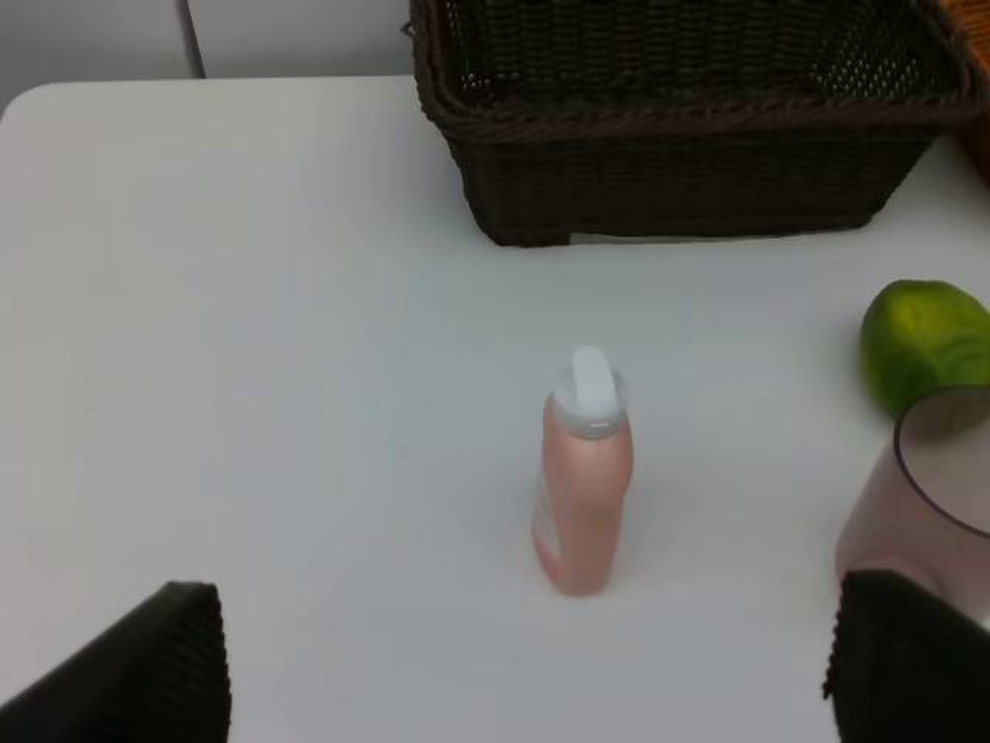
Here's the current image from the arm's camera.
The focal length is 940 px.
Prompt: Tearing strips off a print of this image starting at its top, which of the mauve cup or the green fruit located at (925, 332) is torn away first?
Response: The green fruit.

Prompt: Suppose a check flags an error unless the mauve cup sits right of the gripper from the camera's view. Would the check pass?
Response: Yes.

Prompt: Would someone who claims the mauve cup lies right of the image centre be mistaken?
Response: No.

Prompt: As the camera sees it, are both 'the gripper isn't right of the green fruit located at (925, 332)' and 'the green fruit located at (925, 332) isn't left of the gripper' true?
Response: Yes.

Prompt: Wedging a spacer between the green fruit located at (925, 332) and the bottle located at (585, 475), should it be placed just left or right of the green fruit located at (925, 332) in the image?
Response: Left.

